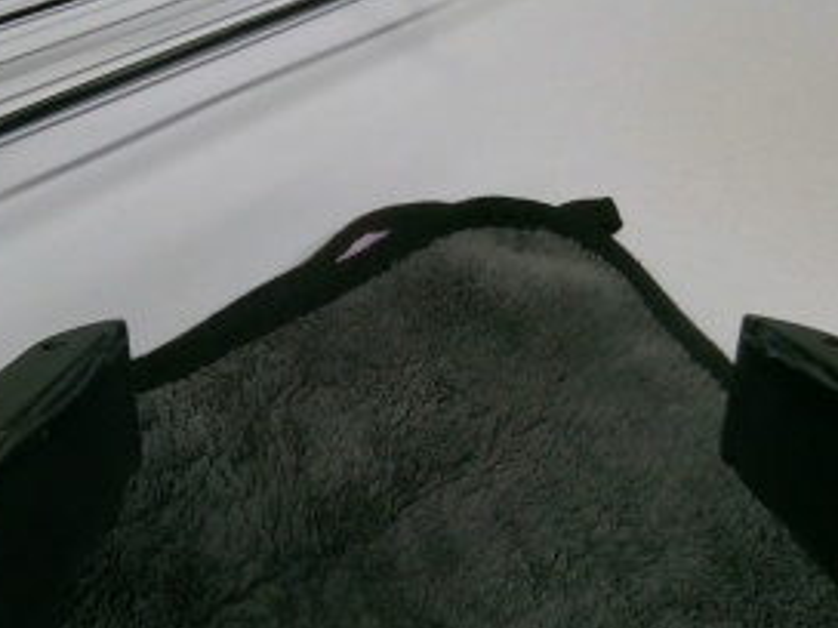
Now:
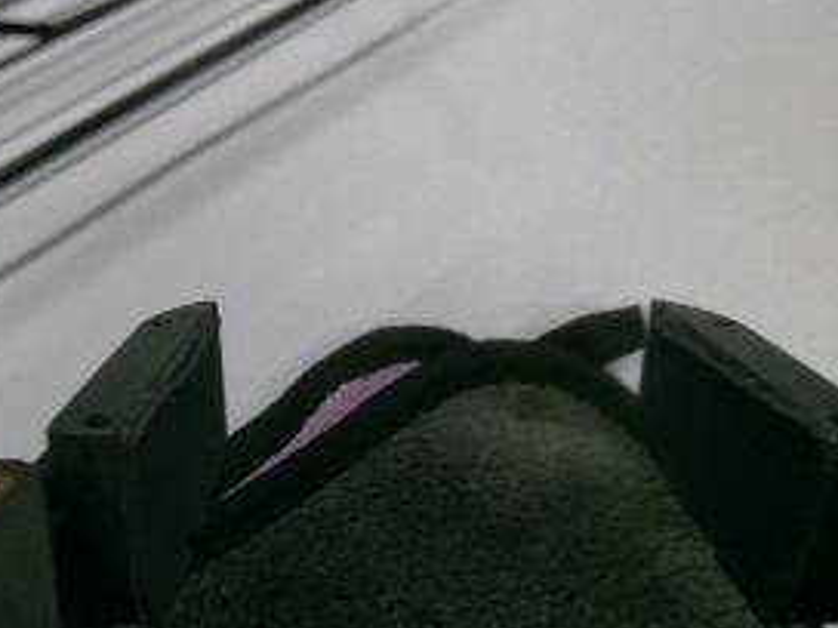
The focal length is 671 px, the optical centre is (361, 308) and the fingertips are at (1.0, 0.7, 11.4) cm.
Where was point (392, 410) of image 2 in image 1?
[411, 238]
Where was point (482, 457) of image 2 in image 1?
[487, 267]
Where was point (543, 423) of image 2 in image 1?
[537, 254]
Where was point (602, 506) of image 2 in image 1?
[588, 307]
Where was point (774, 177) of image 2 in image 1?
[718, 134]
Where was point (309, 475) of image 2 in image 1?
[342, 282]
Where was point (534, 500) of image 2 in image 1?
[531, 300]
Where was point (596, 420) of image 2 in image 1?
[579, 251]
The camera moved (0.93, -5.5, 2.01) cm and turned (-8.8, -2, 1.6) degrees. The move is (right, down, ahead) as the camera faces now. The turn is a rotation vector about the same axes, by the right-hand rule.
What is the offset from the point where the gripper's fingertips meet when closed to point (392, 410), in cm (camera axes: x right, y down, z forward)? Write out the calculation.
In image 1: (411, 238)
Lens distortion: small
Without the rotation = (411, 238) rotated by (8.8, 2, -1.6) degrees = (433, 129)
Shift in y = 129 - 410 = -281 px
Pixels from centre = 129 - 308 = -179 px
Depth = (focal length × move down - pixels from centre × move ahead) / shift = (671 × (-5.5) - (-179) × 2.01) / (-281) = (-3690.5 - (-359.79)) / (-281) = -3330.71 / (-281) = 11.9 cm
Right of the camera = (x - centre x) × depth / focal length = (392 - 361) × 11.9 / 671 = 0.5 cm
Down from the camera = (y - centre y) × depth / focal length = (410 - 308) × 11.9 / 671 = 1.8 cm
From the fingertips = (right, down, depth) - fingertips = (0.5, 1.8, 11.9) - (1.0, 0.7, 11.4) = (-0.5, 1.1, 0.5) cm
Would the fingertips close on that exact spot? maybe
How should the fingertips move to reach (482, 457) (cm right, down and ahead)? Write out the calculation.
In image 1: (487, 267)
Lens distortion: small
Without the rotation = (487, 267) rotated by (8.8, 2, -1.6) degrees = (512, 157)
Shift in y = 157 - 457 = -300 px
Pixels from centre = 157 - 308 = -151 px
Depth = (focal length × move down - pixels from centre × move ahead) / shift = (671 × (-5.5) - (-151) × 2.01) / (-300) = (-3690.5 - (-303.51)) / (-300) = -3386.99 / (-300) = 11.3 cm
Right of the camera = (x - centre x) × depth / focal length = (482 - 361) × 11.3 / 671 = 2.0 cm
Down from the camera = (y - centre y) × depth / focal length = (457 - 308) × 11.3 / 671 = 2.5 cm
From the fingertips = (right, down, depth) - fingertips = (2.0, 2.5, 11.3) - (1.0, 0.7, 11.4) = (1.0, 1.8, -0.1) cm
Would the fingertips close on that exact spot? maybe
